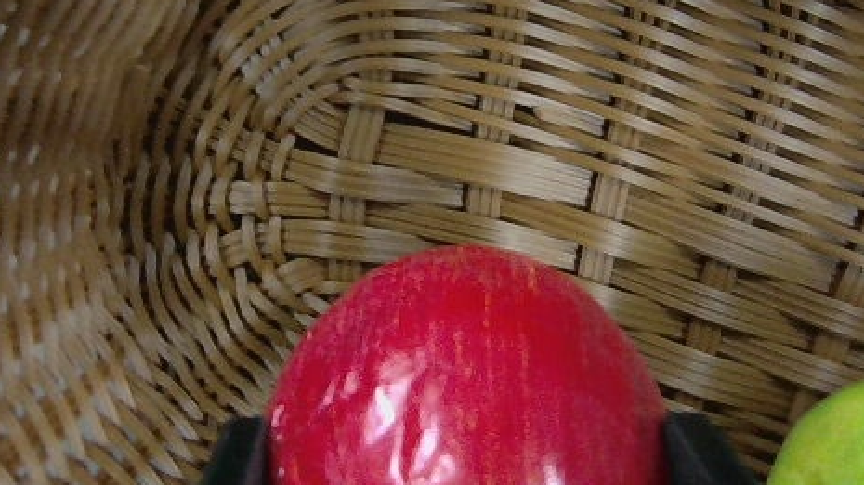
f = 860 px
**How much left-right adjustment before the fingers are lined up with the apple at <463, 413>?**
left: 2 millimeters

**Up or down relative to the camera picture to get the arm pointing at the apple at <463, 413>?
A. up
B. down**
A.

